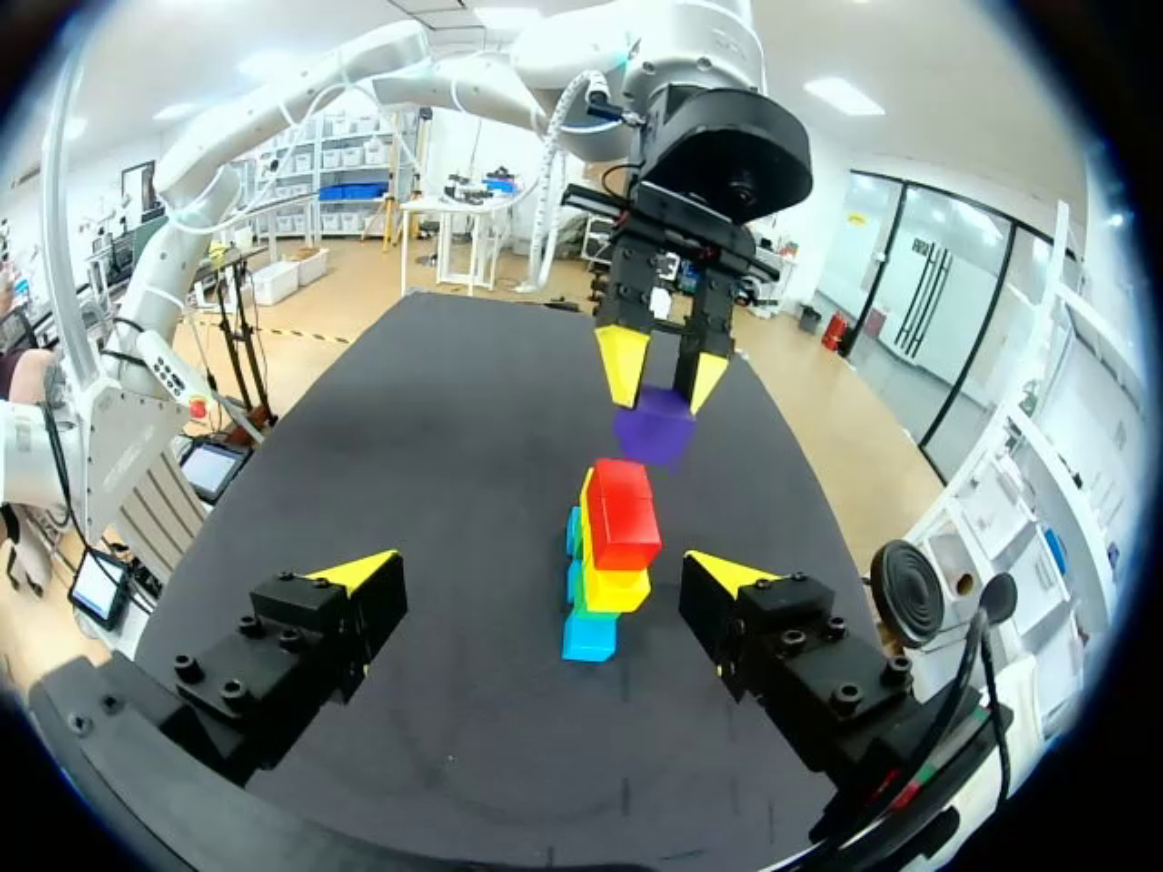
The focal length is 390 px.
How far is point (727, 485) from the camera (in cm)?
40.0
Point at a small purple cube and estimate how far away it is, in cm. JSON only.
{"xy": [651, 431], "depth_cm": 18.6}
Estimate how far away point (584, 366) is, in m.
0.55
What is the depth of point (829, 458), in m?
1.79
